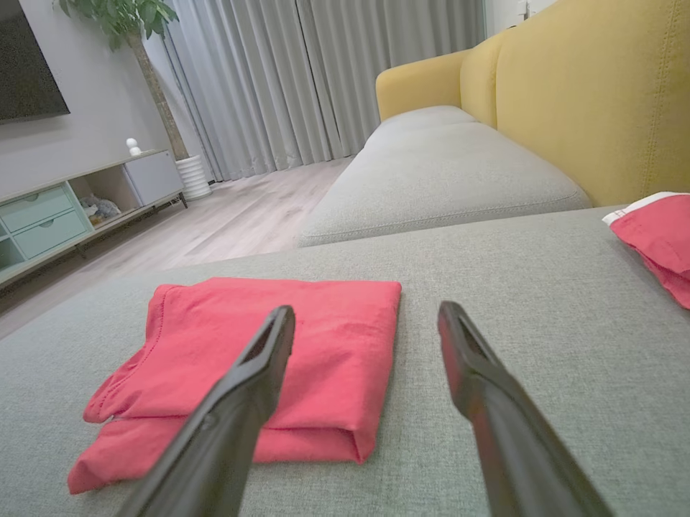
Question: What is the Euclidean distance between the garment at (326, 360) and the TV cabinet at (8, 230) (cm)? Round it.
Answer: 229 cm

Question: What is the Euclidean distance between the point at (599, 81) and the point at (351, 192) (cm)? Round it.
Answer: 48 cm

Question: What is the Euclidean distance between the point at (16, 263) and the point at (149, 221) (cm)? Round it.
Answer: 123 cm

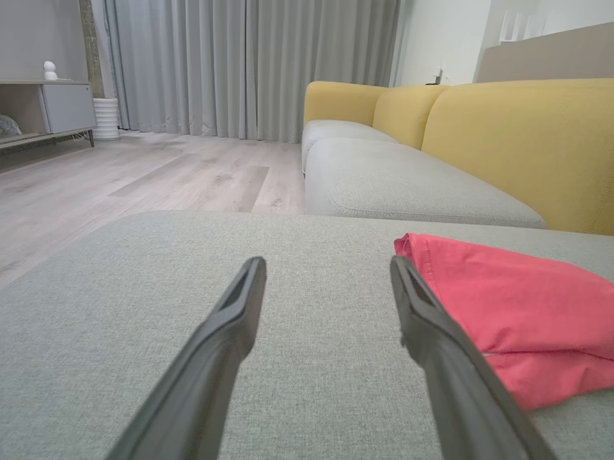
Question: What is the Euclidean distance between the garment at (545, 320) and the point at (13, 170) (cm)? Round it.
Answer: 260 cm

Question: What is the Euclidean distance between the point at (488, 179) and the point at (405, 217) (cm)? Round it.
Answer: 56 cm

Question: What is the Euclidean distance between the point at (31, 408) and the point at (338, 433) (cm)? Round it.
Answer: 19 cm

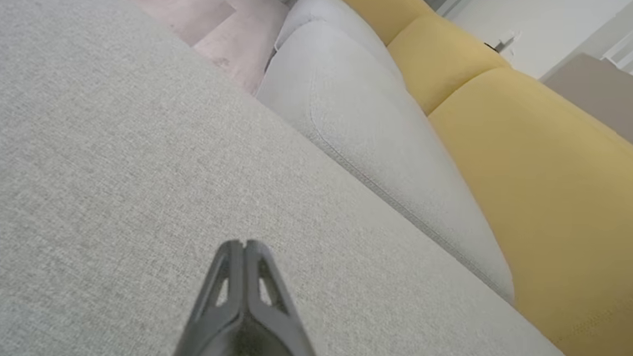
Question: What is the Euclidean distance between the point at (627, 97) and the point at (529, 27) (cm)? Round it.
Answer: 92 cm

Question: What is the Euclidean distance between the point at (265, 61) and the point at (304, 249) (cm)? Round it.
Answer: 181 cm

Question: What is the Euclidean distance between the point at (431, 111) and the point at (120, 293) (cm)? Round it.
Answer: 175 cm

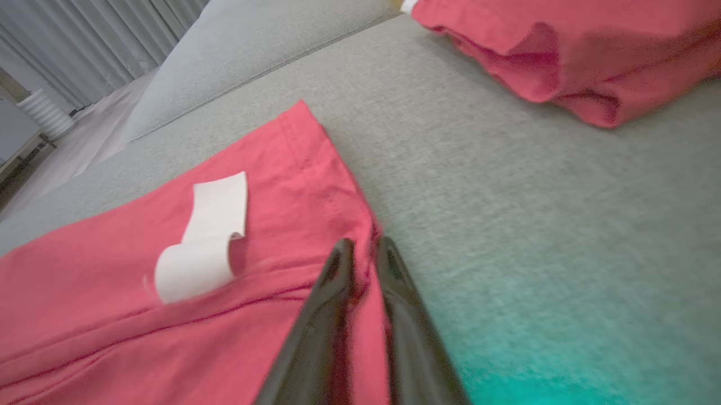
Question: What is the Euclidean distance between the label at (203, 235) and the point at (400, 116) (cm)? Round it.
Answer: 11 cm

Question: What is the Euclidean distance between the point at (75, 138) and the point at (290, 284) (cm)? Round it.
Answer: 309 cm

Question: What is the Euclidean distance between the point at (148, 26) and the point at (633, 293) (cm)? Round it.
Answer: 390 cm

